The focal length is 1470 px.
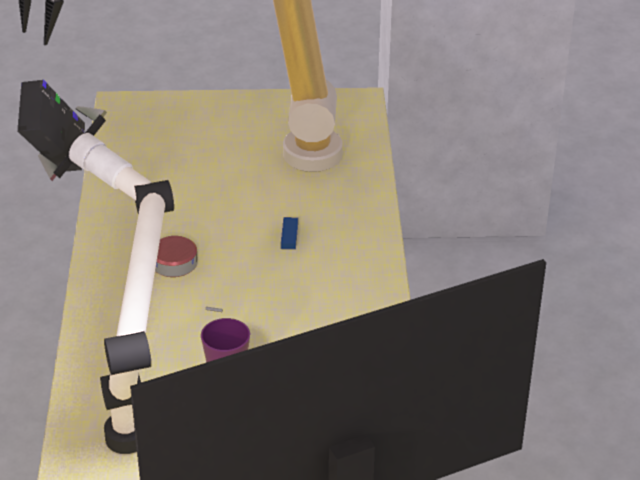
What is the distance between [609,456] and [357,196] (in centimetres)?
108.8

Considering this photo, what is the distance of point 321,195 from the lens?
2837 millimetres

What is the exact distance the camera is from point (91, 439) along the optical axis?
232.8 centimetres

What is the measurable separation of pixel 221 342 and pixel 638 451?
1.47 m

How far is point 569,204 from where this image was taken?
14.046 feet

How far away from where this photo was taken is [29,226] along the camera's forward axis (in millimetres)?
4184

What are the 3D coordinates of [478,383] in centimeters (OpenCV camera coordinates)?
(21.5, 19.5, 199.8)

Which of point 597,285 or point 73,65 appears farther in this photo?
point 73,65

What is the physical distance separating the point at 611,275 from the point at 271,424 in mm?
2334

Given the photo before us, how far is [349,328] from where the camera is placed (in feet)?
5.98

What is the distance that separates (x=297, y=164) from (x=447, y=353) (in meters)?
1.02

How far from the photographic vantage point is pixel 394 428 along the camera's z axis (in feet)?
6.48

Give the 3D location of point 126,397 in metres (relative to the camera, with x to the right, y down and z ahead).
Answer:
(-0.293, 0.238, 2.230)

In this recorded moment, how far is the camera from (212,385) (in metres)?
1.78

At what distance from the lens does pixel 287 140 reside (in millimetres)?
2920

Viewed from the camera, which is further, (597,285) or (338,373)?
(597,285)

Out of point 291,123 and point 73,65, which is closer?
point 291,123

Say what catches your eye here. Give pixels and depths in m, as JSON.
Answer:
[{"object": "box", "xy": [48, 122], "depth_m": 2.465}, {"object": "can", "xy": [176, 256], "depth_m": 2.633}]
